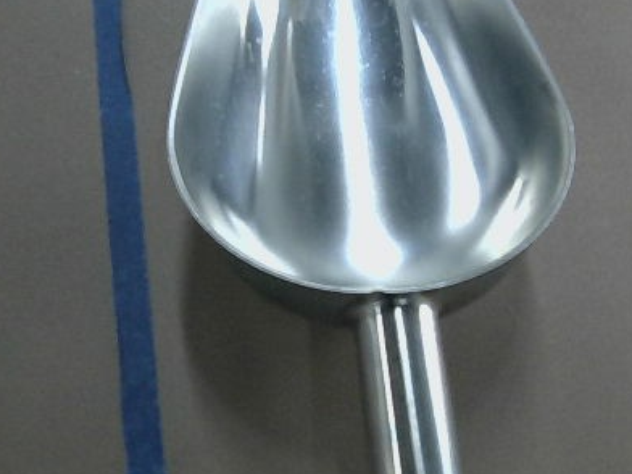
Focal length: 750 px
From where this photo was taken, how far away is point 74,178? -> Around 221 mm.
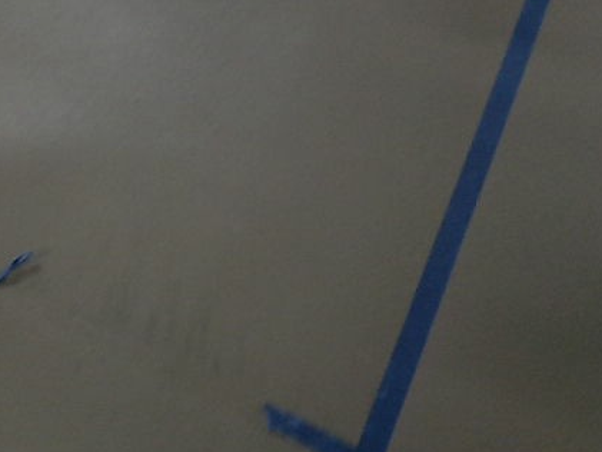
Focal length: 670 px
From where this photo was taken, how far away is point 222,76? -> Around 305 mm.
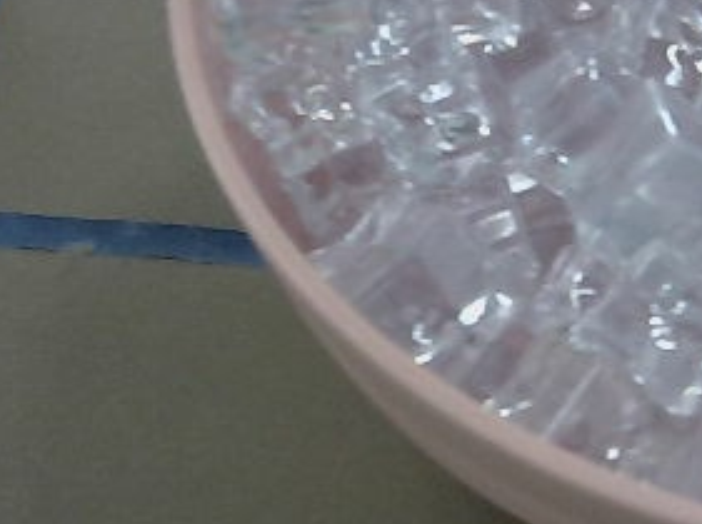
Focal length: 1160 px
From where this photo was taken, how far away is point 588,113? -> Around 202 mm.
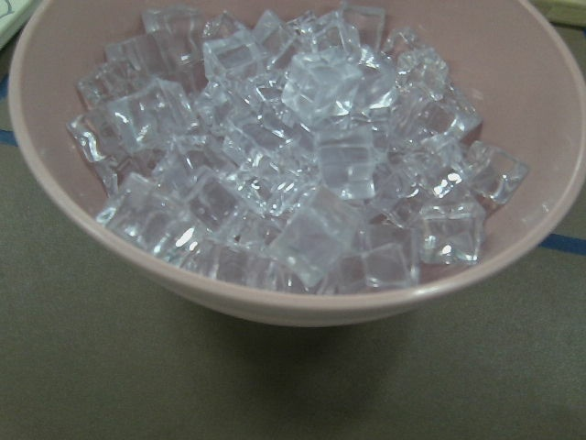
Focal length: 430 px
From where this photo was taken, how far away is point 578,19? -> Around 343 mm.
